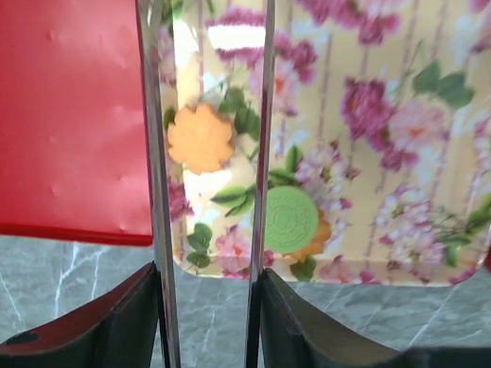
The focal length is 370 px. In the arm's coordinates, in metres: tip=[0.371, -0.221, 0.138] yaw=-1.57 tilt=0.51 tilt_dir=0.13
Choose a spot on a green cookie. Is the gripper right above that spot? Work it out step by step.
Green cookie: at (292, 213)
Where the gripper would land: (229, 193)
Offset right in the image ≈ 0.043 m
Offset up in the image ≈ -0.007 m
Image right, in the arm's axes = (cos(yaw), sin(yaw)) = (cos(-1.57), sin(-1.57)) = (0.001, -1.000)
Image up, in the arm's axes = (-sin(yaw), cos(yaw)) = (1.000, 0.001)
Move = offset right × image right + offset up × image up = 0.043 × (0.001, -1.000) + (-0.007) × (1.000, 0.001) = (-0.007, -0.043) m
Target = tip + move = (0.371, -0.221) + (-0.007, -0.043) = (0.364, -0.264) m
Length of the move = √((-0.007)² + (-0.043)²) = 0.044 m
Lined up (within 0.02 m)? 0.044 ≥ 0.02, so no
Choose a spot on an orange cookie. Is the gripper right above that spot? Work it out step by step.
Orange cookie: at (200, 136)
Where the gripper would land: (229, 193)
Offset right in the image ≈ -0.018 m
Offset up in the image ≈ 0.040 m
Image right, in the arm's axes = (cos(yaw), sin(yaw)) = (cos(-1.57), sin(-1.57)) = (0.001, -1.000)
Image up, in the arm's axes = (-sin(yaw), cos(yaw)) = (1.000, 0.001)
Move = offset right × image right + offset up × image up = -0.018 × (0.001, -1.000) + 0.040 × (1.000, 0.001) = (0.040, 0.018) m
Target = tip + move = (0.371, -0.221) + (0.040, 0.018) = (0.411, -0.203) m
Length of the move = √(0.040² + 0.018²) = 0.044 m
Lined up (within 0.02 m)? 0.044 ≥ 0.02, so no
